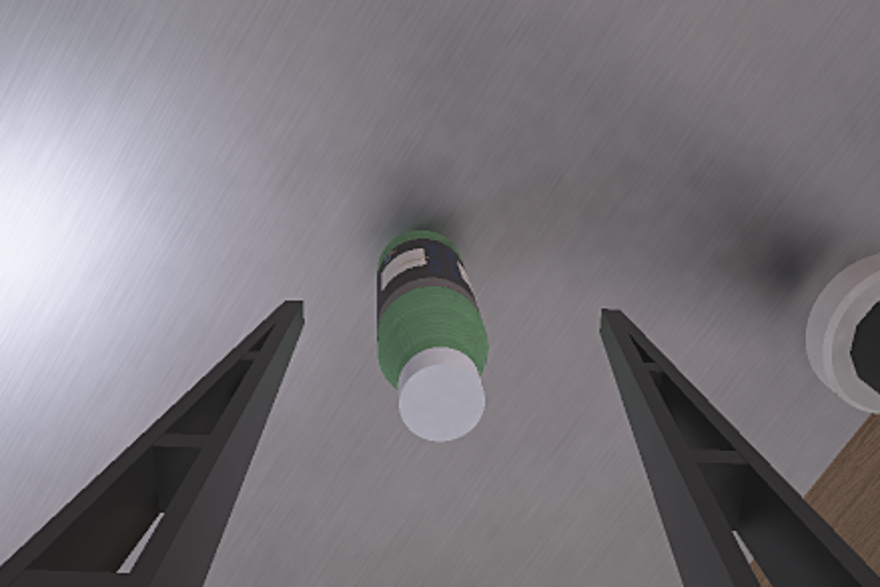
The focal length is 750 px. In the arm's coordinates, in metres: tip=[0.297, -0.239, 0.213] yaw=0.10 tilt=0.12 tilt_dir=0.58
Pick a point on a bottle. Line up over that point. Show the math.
Bottle: at (429, 335)
Spot straight below the gripper: (407, 134)
Error right in the picture: about 0.004 m
Error up in the picture: about -0.057 m
Picture right, in the arm's axes = (cos(yaw), sin(yaw)) = (cos(0.10), sin(0.10)) = (0.995, 0.100)
Picture up, in the arm's axes = (-sin(yaw), cos(yaw)) = (-0.100, 0.995)
Move = error right * picture right + error up * picture up = 0.004 * (0.995, 0.100) + (-0.057) * (-0.100, 0.995) = (0.010, -0.056) m
New position = tip + move = (0.297, -0.239) + (0.010, -0.056) = (0.307, -0.295) m
Distance to move = sqrt(0.010^2 + (-0.056)^2) = 0.057 m
Already lined up (within 0.02 m)? 0.057 >= 0.02, so no
